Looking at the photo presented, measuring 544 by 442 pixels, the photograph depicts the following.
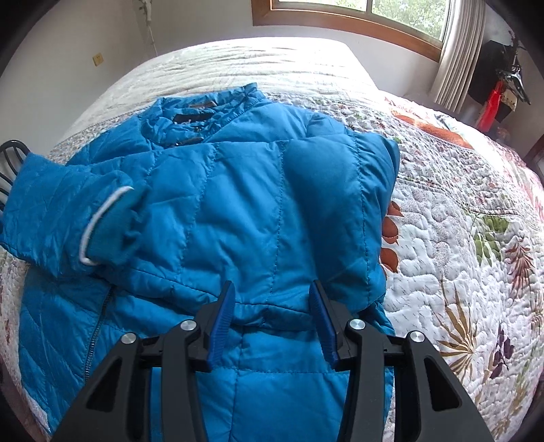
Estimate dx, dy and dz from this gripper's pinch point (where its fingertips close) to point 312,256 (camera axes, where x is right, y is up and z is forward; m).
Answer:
(0.026, 0.020, 0.005)

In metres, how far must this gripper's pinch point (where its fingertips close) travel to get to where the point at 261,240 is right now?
0.034

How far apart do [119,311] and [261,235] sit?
125 mm

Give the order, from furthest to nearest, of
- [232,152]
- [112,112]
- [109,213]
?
[112,112] > [232,152] > [109,213]

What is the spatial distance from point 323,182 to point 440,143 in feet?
1.064

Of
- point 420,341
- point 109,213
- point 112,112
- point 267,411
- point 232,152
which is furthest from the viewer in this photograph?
point 112,112

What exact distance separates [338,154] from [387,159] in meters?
0.040

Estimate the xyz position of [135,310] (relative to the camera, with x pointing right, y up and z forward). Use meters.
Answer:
(-0.098, -0.056, 0.118)

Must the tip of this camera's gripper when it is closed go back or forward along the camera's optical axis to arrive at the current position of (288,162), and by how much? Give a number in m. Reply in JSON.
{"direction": "forward", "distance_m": 0.031}

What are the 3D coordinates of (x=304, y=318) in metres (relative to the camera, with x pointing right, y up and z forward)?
(0.019, -0.052, 0.117)

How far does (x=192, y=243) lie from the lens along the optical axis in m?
0.141

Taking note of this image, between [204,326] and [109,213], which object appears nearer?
[204,326]

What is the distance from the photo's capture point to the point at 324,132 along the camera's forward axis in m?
0.196

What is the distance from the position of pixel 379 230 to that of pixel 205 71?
1.729ft

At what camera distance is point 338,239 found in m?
0.125

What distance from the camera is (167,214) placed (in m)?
0.151

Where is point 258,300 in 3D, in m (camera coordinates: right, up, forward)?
(-0.008, -0.042, 0.123)

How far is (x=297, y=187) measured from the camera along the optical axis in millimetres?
151

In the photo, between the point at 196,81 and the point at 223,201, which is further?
the point at 196,81

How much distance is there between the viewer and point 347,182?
0.430 ft

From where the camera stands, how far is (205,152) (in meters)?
0.176

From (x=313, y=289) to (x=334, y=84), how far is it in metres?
0.387

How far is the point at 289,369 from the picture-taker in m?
0.105

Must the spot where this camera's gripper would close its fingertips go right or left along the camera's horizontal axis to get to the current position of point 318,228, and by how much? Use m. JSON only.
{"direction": "right", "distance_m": 0.030}

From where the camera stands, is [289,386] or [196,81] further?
[196,81]

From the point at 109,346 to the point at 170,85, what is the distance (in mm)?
520

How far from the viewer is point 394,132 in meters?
0.232
